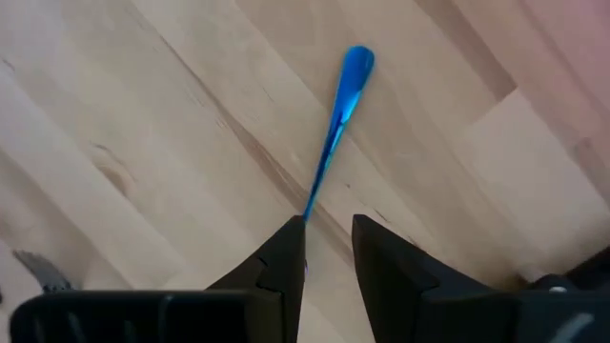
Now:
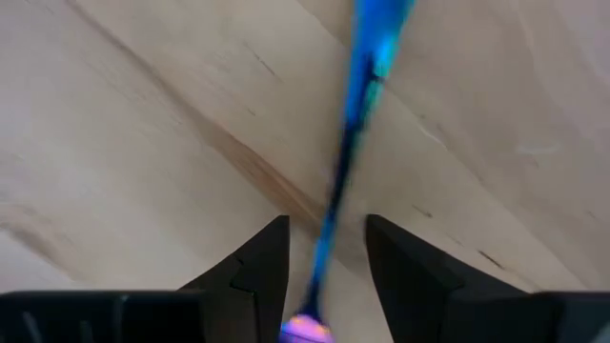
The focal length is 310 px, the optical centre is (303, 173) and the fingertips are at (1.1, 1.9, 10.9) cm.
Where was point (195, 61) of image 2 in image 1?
[234, 90]
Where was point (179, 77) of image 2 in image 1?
[226, 98]
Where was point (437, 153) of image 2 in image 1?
[359, 156]
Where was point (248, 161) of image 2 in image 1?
[261, 155]
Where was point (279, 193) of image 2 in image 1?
[276, 176]
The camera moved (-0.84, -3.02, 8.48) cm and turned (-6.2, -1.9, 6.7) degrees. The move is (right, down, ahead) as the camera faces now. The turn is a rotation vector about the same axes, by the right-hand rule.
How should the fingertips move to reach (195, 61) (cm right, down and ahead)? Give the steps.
Same point in image 1: (234, 90)
Lens distortion: small
Without the rotation = (234, 90) rotated by (6.2, 1.9, -6.7) degrees = (231, 62)
Parallax in x = 231 - 195 = 36 px
Pixels from centre = 231 - 303 = -72 px
Depth = (focal length × move right - pixels from centre × move ahead) / parallax = (310 × (-0.84) - (-72) × 8.48) / 36 = (-260.4 - (-610.56)) / 36 = 350.16 / 36 = 9.7 cm
Right of the camera = (x - centre x) × depth / focal length = (195 - 303) × 9.7 / 310 = -3.4 cm
Down from the camera = (y - centre y) × depth / focal length = (61 - 173) × 9.7 / 310 = -3.5 cm
From the fingertips = (right, down, depth) - fingertips = (-3.4, -3.5, 9.7) - (1.1, 1.9, 10.9) = (-4.5, -5.4, -1.2) cm
Between the fingers? no
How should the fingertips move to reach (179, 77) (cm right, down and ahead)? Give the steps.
Same point in image 1: (226, 98)
Lens distortion: small
Without the rotation = (226, 98) rotated by (6.2, 1.9, -6.7) degrees = (224, 72)
Parallax in x = 224 - 179 = 45 px
Pixels from centre = 224 - 303 = -79 px
Depth = (focal length × move right - pixels from centre × move ahead) / parallax = (310 × (-0.84) - (-79) × 8.48) / 45 = (-260.4 - (-669.92)) / 45 = 409.52 / 45 = 9.1 cm
Right of the camera = (x - centre x) × depth / focal length = (179 - 303) × 9.1 / 310 = -3.6 cm
Down from the camera = (y - centre y) × depth / focal length = (77 - 173) × 9.1 / 310 = -2.8 cm
From the fingertips = (right, down, depth) - fingertips = (-3.6, -2.8, 9.1) - (1.1, 1.9, 10.9) = (-4.7, -4.7, -1.8) cm
Between the fingers? no
